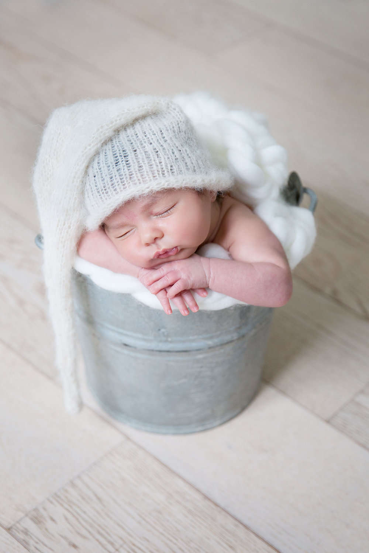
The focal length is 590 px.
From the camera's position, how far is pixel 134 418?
974 millimetres

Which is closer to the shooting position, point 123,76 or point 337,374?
point 337,374

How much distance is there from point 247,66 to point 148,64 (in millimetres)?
309

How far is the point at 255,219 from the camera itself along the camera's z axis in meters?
0.81

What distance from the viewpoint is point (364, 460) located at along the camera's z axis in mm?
935

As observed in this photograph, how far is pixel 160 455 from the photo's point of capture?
94 centimetres

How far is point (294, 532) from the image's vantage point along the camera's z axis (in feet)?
2.75

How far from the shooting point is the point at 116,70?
1815 mm

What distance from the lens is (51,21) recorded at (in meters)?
2.04

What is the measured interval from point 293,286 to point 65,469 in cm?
59

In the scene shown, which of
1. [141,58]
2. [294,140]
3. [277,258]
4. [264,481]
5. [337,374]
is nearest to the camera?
[277,258]

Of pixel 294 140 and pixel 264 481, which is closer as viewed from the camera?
pixel 264 481

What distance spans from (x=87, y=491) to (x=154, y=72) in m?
1.32

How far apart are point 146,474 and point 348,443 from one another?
330mm

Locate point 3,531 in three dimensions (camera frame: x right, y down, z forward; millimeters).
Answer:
(-253, 357, 826)

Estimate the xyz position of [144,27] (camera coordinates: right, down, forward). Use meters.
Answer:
(-0.14, -0.85, 2.01)

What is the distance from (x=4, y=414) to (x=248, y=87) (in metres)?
1.21

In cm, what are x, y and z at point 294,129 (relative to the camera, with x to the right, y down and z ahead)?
(30, -40, 162)

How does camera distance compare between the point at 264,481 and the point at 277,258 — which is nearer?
the point at 277,258

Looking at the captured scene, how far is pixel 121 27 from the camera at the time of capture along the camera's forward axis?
2006mm

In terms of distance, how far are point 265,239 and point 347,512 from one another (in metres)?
0.42

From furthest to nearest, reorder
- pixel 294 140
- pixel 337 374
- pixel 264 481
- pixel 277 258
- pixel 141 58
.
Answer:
pixel 141 58, pixel 294 140, pixel 337 374, pixel 264 481, pixel 277 258

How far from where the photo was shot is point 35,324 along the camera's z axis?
3.76ft
